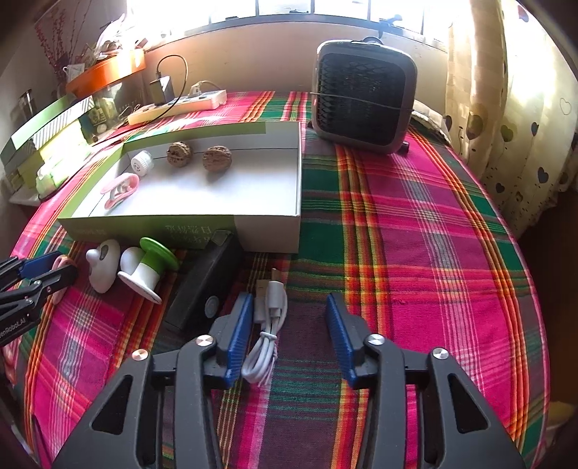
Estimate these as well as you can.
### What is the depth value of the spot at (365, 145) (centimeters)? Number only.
22.7

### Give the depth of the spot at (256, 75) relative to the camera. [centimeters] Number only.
46.2

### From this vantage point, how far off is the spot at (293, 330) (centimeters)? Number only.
11.8

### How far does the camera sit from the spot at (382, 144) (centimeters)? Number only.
21.6

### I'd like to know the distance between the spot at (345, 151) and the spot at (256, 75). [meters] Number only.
0.432

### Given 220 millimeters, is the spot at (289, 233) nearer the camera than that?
yes

